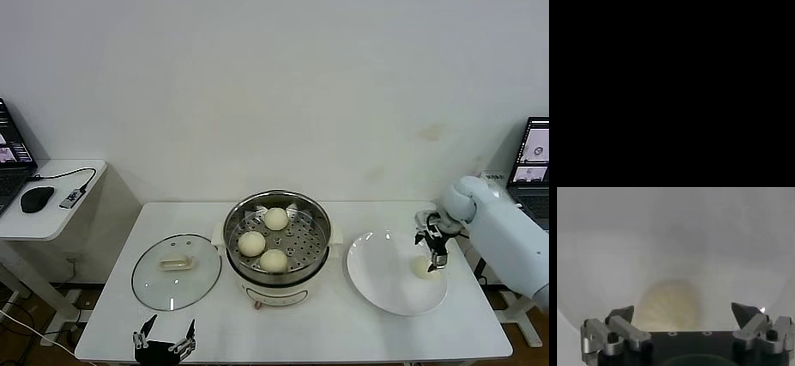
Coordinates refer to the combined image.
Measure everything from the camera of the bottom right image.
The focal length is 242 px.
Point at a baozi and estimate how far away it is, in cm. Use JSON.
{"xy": [669, 307], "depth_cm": 31.1}
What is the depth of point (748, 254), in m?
0.313
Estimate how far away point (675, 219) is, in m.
0.295
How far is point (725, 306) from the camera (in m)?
0.321
